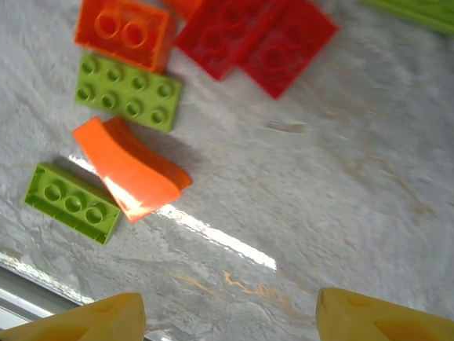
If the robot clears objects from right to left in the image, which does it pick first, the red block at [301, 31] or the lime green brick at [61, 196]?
the red block
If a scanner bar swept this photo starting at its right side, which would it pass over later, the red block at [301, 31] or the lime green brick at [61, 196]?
the lime green brick
